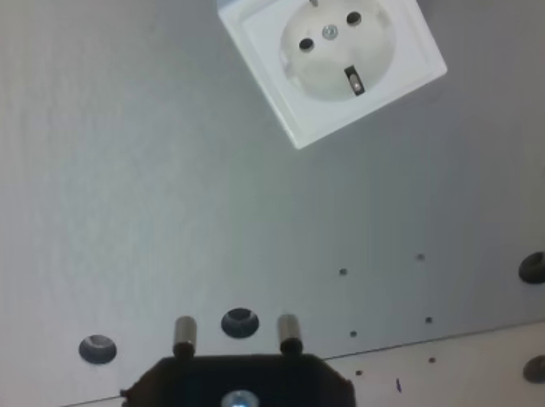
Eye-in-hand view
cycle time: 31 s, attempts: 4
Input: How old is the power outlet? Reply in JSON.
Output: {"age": null, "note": "can't tell from the photo"}
Input: Given point x=328, y=194 and point x=399, y=72, return the one closer to the camera.
Output: point x=399, y=72
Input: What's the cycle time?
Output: 31 seconds
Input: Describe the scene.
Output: A wall outlet lies tilted on a grey metallic surface with several round holes in it. At the bottom edge is a black gripper part with two metal pins, and a seam crosses the surface near it.
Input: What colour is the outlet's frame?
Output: The outlet's frame is white.
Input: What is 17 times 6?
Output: 17 times 6 is 102.
